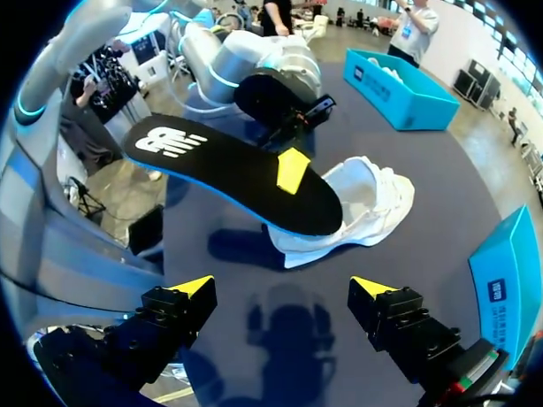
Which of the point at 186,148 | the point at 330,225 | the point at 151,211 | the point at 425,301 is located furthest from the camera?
the point at 151,211

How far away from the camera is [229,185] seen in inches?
5.65

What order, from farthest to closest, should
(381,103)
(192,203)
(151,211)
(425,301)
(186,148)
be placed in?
(151,211) > (381,103) > (192,203) > (425,301) > (186,148)

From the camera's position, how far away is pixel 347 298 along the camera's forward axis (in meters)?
0.254

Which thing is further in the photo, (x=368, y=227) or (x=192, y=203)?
(x=192, y=203)

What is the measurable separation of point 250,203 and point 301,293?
0.197 meters

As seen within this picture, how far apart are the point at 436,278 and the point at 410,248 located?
9.4 centimetres

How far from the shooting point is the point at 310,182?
203 mm

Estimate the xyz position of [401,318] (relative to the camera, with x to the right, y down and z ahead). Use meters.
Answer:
(0.055, 0.049, 0.053)

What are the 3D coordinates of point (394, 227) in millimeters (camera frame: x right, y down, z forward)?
(238, 45, 301)

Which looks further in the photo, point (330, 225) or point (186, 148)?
point (330, 225)

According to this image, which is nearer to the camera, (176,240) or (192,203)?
(176,240)

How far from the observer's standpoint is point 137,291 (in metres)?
0.472

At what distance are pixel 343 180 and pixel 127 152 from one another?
25.7 centimetres

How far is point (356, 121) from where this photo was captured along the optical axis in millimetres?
454

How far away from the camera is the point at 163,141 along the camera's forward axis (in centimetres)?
13.2

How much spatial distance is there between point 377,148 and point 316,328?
42.3 cm

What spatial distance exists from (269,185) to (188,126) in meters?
0.093

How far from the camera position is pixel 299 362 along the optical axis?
211 millimetres

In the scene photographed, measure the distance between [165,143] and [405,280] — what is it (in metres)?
0.396

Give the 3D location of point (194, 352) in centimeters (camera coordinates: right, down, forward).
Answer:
(-14.2, 25.7, 22.7)

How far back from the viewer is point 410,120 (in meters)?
0.391

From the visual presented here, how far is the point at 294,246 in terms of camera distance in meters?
0.231
